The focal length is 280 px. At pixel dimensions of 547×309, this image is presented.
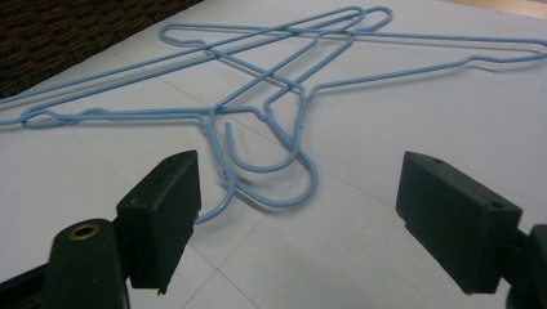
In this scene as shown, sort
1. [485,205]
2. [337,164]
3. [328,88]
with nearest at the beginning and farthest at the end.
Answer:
[485,205], [337,164], [328,88]

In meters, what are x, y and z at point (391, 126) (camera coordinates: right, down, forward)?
(0.091, -0.021, 0.215)

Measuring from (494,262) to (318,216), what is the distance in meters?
0.112

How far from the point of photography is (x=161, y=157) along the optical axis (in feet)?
0.691

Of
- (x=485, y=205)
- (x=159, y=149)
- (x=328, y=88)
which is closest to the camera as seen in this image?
(x=485, y=205)

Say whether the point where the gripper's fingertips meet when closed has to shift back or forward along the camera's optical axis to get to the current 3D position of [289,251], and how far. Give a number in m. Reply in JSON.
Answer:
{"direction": "forward", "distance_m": 0.046}

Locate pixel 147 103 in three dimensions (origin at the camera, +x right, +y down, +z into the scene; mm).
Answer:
(-114, -46, 254)

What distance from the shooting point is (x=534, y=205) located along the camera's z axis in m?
0.166

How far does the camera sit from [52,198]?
19.3 cm

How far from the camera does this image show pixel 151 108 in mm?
250

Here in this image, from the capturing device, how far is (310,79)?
0.261 m

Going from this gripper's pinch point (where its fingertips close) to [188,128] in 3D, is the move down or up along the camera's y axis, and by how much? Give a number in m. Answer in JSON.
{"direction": "up", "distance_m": 0.028}

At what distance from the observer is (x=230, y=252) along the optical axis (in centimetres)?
16.0

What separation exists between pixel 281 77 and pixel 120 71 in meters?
0.162

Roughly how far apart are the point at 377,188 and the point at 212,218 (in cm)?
10.7

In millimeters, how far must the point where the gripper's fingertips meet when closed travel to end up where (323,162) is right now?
89

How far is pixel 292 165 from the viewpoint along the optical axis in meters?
0.198

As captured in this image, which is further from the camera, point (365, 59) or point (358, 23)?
point (358, 23)

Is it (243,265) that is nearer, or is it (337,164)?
(243,265)

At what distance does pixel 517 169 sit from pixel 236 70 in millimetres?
238

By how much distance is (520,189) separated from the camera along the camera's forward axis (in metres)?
0.173

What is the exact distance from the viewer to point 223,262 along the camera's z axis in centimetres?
15.7

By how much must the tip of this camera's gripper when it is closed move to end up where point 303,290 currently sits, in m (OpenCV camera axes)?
(0.007, 0.064, 0.032)

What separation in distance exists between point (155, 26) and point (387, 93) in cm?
29.2

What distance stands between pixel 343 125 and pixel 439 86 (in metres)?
0.098

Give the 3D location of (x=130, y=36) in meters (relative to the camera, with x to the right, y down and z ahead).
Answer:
(-0.172, -0.143, 0.338)
